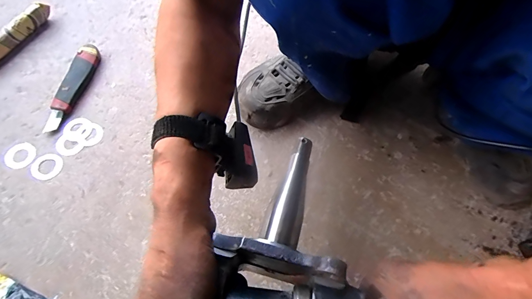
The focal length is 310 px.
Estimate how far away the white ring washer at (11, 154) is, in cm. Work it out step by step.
Edge pixels: (4, 155), (35, 155)
Physical size parallel to the image plane ≈ 4.8 cm
Apparent size = 35 - 4 = 31 px
Depth = focal length * physical size / apparent size = 310 * 4.8 / 31 = 48.0 cm
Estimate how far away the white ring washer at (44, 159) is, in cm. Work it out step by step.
Edge pixels: (30, 166), (62, 166)
Physical size parallel to the image plane ≈ 4.8 cm
Apparent size = 62 - 30 = 32 px
Depth = focal length * physical size / apparent size = 310 * 4.8 / 32 = 46.5 cm
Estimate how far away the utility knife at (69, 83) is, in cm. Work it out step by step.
Edge pixels: (94, 45), (47, 132)
Physical size parallel to the image plane ≈ 16.7 cm
Apparent size = sqrt((94 - 47)^2 + (132 - 45)^2) = 99 px
Depth = focal length * physical size / apparent size = 310 * 16.7 / 99 = 52.3 cm
